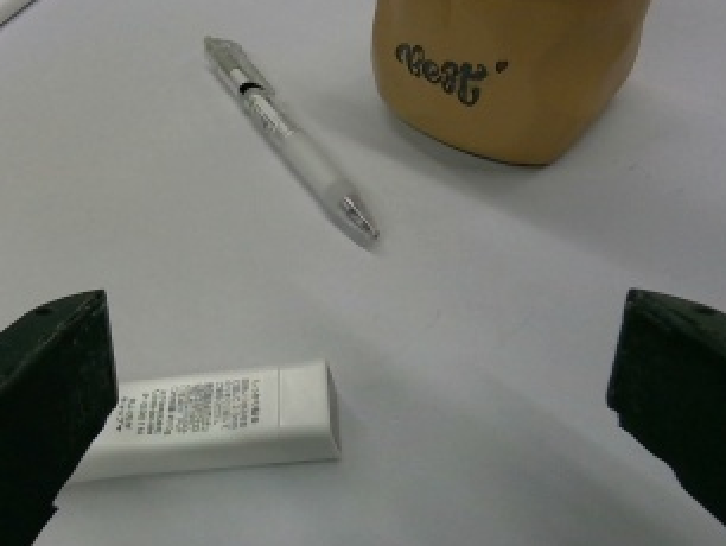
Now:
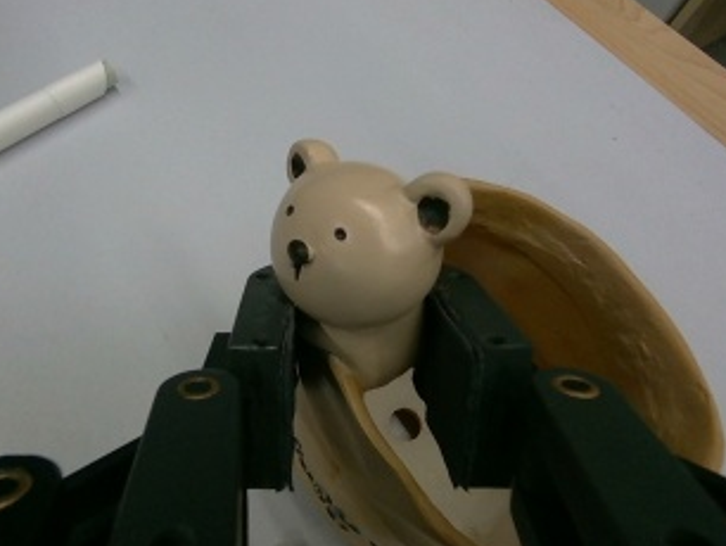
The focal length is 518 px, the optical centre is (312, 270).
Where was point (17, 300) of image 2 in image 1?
[58, 36]
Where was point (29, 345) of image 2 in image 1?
[68, 45]
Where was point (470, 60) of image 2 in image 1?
out of view
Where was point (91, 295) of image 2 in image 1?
[94, 21]
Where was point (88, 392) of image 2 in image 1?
[101, 46]
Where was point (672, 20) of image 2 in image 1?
out of view
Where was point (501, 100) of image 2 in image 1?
out of view
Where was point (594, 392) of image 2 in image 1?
on the gripper
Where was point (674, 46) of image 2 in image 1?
out of view
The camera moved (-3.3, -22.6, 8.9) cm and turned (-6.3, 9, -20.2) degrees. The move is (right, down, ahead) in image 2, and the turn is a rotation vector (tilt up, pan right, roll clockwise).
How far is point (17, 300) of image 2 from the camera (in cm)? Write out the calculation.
In image 1: (58, 36)
Lens distortion: small
With the camera's turn undone = (58, 36) rotated by (6.3, -9, 20.2) degrees = (54, -163)
Shift in y = -163 - 300 = -463 px
Pixels from centre = -163 - 270 = -433 px
Depth = (focal length * move down - pixels from centre * move ahead) / shift = (518 * (-22.6) - (-433) * 8.9) / (-463) = (-11706.8 - (-3853.7)) / (-463) = -7853.1 / (-463) = 17.0 cm
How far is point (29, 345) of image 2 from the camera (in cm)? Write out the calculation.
In image 1: (68, 45)
Lens distortion: small
With the camera's turn undone = (68, 45) rotated by (6.3, -9, 20.2) degrees = (62, -147)
Shift in y = -147 - 345 = -492 px
Pixels from centre = -147 - 270 = -417 px
Depth = (focal length * move down - pixels from centre * move ahead) / shift = (518 * (-22.6) - (-417) * 8.9) / (-492) = (-11706.8 - (-3711.3)) / (-492) = -7995.5 / (-492) = 16.3 cm
